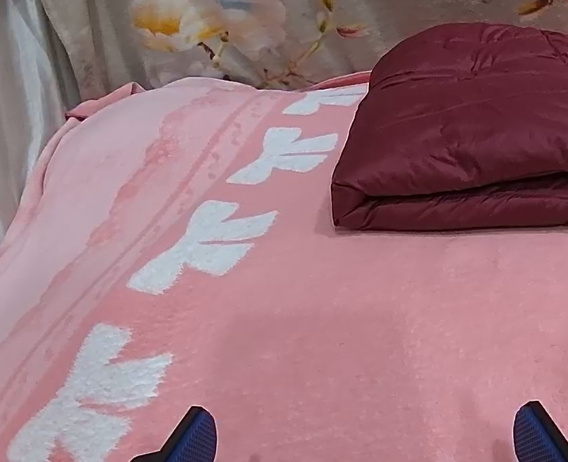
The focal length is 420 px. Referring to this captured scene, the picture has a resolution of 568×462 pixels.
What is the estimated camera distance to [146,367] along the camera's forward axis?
21.5 centimetres

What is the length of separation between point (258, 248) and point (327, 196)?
7.9 centimetres

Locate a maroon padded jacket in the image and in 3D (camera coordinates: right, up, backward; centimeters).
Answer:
[521,143], at (13.1, 5.5, -20.9)

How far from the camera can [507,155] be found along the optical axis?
21.2 centimetres

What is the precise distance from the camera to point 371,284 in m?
0.222

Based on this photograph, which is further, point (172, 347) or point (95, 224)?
point (95, 224)

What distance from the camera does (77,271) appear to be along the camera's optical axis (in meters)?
0.362

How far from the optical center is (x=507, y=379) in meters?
0.142

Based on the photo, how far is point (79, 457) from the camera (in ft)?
0.561

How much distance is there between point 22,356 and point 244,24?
21.10 inches

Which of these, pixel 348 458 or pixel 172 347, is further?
pixel 172 347

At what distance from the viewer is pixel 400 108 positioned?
11.22 inches

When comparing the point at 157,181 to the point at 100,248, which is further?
the point at 157,181

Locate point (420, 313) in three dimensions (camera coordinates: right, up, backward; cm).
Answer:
(6.5, -3.9, -19.1)

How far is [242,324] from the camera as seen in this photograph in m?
0.225

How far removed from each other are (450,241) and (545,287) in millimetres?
68

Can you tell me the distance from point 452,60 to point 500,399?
308mm

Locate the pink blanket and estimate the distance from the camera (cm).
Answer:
(365, 333), 19.1 cm

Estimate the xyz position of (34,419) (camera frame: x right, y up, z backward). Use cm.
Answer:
(-15.8, -10.3, -20.5)
